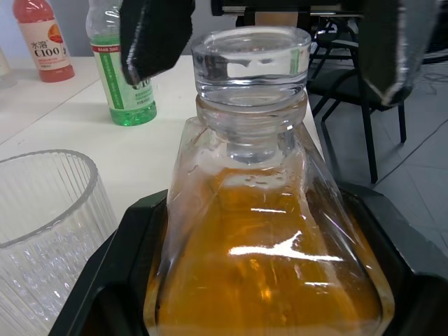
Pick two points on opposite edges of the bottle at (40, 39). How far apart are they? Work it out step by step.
Real size ~ 6.1 cm
Opposite edges: (27, 45), (60, 31)
Size in the image = sqrt((60 - 27)**2 + (45 - 31)**2) = 36 px
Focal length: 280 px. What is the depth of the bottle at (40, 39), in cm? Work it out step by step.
Depth = focal length * real size / size in the image = 280 * 6.1 / 36 = 47.4 cm
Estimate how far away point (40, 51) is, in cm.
49.5
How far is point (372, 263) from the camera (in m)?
0.062
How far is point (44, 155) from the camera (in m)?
0.148
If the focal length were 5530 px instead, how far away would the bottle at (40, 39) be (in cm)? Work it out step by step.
Depth = focal length * real size / size in the image = 5530 * 6.1 / 36 = 937.0 cm
